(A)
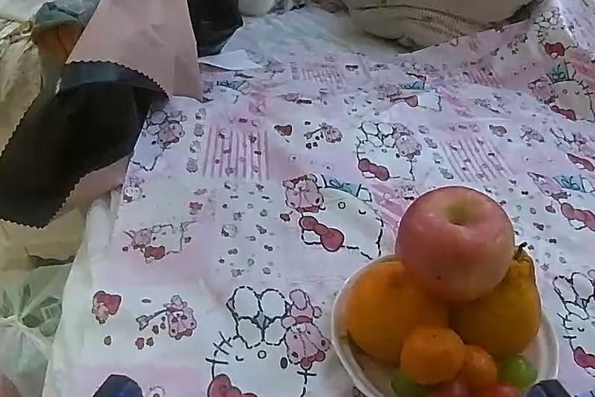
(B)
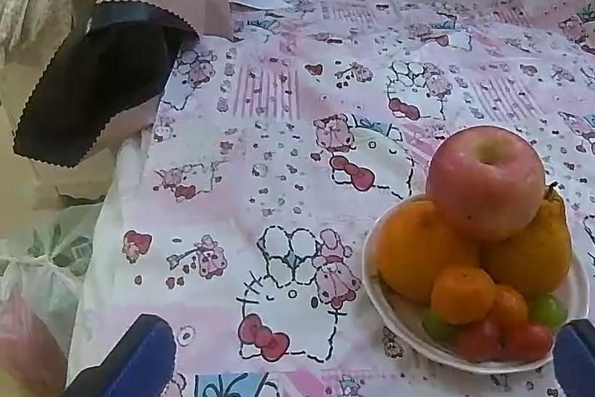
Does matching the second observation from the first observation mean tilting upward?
No.
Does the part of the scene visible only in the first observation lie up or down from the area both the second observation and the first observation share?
Up.
